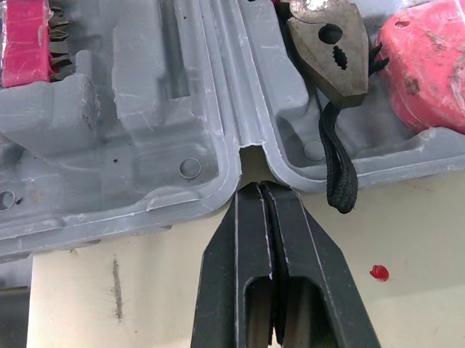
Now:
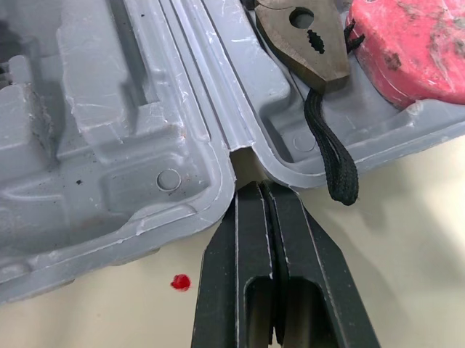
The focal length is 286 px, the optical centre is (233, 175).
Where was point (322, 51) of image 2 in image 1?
moved
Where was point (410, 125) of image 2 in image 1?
moved
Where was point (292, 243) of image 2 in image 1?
on the gripper
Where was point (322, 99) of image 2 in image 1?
moved
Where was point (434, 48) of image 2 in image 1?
moved
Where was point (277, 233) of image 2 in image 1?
on the gripper
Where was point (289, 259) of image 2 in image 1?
on the gripper
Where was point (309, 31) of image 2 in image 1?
moved
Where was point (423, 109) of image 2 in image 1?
moved
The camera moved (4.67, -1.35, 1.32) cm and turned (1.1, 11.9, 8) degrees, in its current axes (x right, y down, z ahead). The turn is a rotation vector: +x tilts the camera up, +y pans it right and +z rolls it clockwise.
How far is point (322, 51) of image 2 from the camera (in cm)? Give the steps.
In image 1: it moved, so can't triangulate
Estimated depth: about 10.3 cm
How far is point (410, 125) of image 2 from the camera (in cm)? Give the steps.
In image 1: it moved, so can't triangulate
Estimated depth: about 8.4 cm
